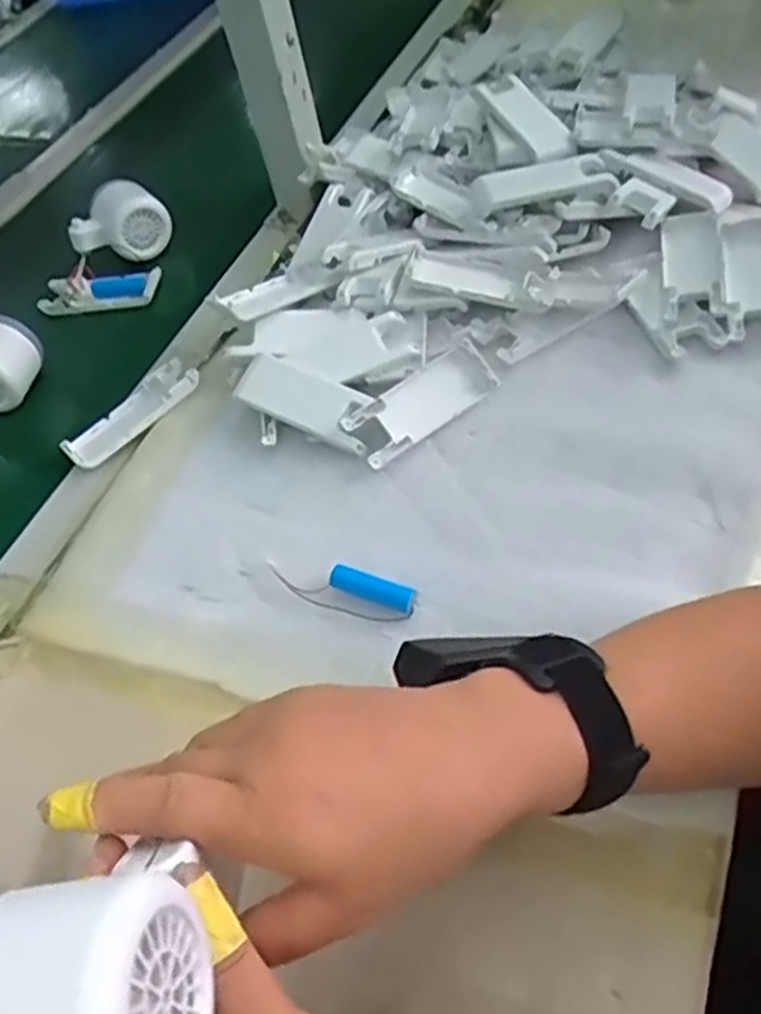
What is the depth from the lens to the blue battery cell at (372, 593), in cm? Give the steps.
Edge pixels: (330, 571), (414, 604)
Physical size across the view: about 5.2 cm
Apparent size = sqrt((414 - 330)^2 + (604 - 571)^2) = 90 px
Focal length: about 800 px
Depth = focal length * physical size / apparent size = 800 * 5.2 / 90 = 46.2 cm
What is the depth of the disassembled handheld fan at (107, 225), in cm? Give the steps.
Edge pixels: (133, 181), (78, 314)
Physical size across the view: about 12.3 cm
Apparent size = sqrt((133 - 78)^2 + (314 - 181)^2) = 144 px
Depth = focal length * physical size / apparent size = 800 * 12.3 / 144 = 68.3 cm
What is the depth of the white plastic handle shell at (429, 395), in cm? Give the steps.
Edge pixels: (361, 442), (486, 359)
Physical size across the view: about 9.8 cm
Apparent size = sqrt((486 - 361)^2 + (442 - 359)^2) = 150 px
Depth = focal length * physical size / apparent size = 800 * 9.8 / 150 = 52.3 cm
